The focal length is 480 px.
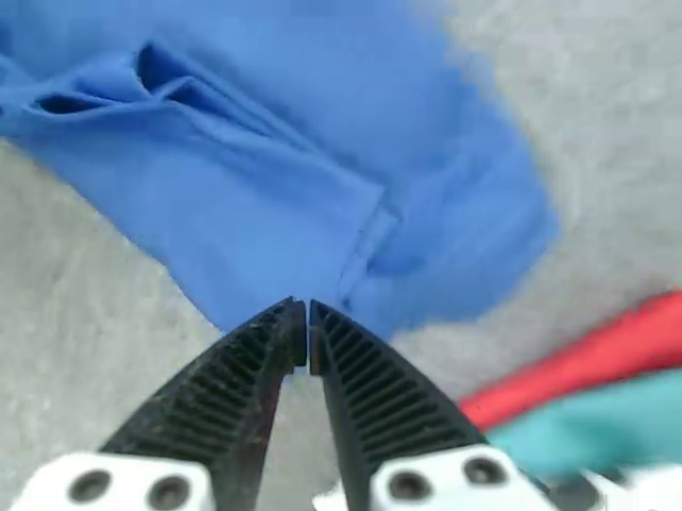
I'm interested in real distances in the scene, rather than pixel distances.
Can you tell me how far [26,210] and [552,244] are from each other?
19.8 cm

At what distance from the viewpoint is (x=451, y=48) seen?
0.162 m

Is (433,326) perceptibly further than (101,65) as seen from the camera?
Yes

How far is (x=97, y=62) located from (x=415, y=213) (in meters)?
0.120

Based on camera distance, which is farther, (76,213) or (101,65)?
(76,213)

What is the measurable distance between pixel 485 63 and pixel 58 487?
6.43 inches

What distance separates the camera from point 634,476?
0.586ft

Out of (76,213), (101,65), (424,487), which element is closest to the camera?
(424,487)

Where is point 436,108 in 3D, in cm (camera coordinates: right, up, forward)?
(3.5, 5.0, 16.9)

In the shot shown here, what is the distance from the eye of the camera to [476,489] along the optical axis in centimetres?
7.3

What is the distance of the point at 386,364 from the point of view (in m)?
0.105

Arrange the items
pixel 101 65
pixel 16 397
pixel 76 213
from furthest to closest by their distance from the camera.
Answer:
pixel 16 397 > pixel 76 213 > pixel 101 65

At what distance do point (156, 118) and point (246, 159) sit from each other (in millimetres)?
32

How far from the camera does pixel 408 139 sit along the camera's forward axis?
17.2 cm

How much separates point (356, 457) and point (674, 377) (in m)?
0.171

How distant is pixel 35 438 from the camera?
0.710 ft

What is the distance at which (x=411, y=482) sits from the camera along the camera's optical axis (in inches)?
2.99

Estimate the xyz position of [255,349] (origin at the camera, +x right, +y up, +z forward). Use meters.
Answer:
(-0.019, -0.023, 0.112)

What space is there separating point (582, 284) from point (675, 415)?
0.062 metres

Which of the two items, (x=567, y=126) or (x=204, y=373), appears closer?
(x=204, y=373)

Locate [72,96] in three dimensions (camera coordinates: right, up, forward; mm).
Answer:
(-85, 50, 158)

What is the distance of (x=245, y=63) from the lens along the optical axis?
0.529 ft

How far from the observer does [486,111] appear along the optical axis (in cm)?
17.0
